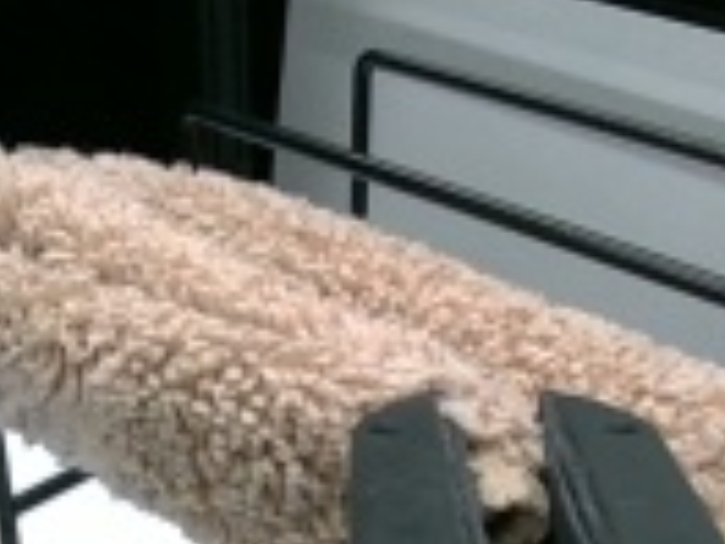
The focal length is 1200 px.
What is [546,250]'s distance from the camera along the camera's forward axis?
63.91 inches

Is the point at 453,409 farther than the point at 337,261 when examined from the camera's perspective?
No

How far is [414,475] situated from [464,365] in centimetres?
4.1

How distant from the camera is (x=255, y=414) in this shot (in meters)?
0.124

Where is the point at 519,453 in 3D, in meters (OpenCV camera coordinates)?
(0.014, 0.016, 0.106)

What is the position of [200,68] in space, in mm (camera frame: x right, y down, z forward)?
(-198, -245, 1513)

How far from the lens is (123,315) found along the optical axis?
139 mm

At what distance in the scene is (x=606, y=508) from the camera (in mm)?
86

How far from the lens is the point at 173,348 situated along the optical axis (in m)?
0.132

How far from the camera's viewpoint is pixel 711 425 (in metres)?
0.112

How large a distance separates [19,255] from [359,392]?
2.42 inches

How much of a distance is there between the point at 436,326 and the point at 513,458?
0.038 meters

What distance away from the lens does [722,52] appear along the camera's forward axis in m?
1.391

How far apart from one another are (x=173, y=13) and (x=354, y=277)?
1.416 m

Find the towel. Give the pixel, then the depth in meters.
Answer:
[326,348], 0.129 meters

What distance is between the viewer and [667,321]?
1537 millimetres
